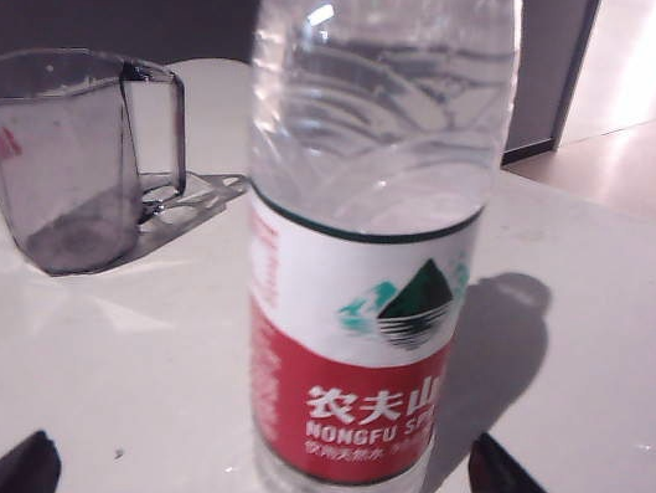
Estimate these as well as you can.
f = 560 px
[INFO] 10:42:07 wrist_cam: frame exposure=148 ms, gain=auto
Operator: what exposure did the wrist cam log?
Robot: The log shows an exposure of 148 ms.
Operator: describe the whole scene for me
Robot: A clear plastic water bottle with a red and white label stands on a white tabletop, with a transparent grey cup with a handle behind it on the left. Both cast shadows on the table, and dark gripper tips show at the bottom corners. The background has a dark grey panel and a brighter floor area on the right.
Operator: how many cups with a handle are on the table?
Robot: There is one cup with a handle.
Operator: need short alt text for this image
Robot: Nongfu Spring water bottle on a white table with a see-through handled cup behind it.
Operator: What is the distance between the camera and the bottle @ (373, 248)? In mm, please.
Robot: about 128 millimeters
